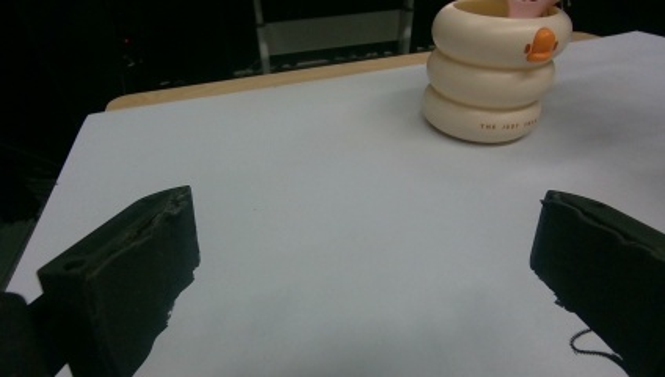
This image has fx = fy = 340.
From the viewpoint, the cup @ (x=491, y=77) is farther than the spot at pixel (x=625, y=272) by approximately 7.5 inches.
The camera is separated from the spot at pixel (x=411, y=19) by 67.1 inches.
In this photo, of the spot at pixel (x=176, y=181) and the spot at pixel (x=394, y=239), the more distant one is the spot at pixel (x=176, y=181).
The vector from the spot at pixel (x=411, y=19) to the cup @ (x=491, y=77) has a length of 65.6 inches.
The spot at pixel (x=394, y=239) and the spot at pixel (x=604, y=288) sit about 5.6 inches from each other.
In camera coordinates, the spot at pixel (x=425, y=126) has a depth of 12.5 inches.
Seen from the camera, the spot at pixel (x=507, y=346) lies at a depth of 6.1 inches.
The picture puts the spot at pixel (x=604, y=288) at a depth of 2.7 inches.
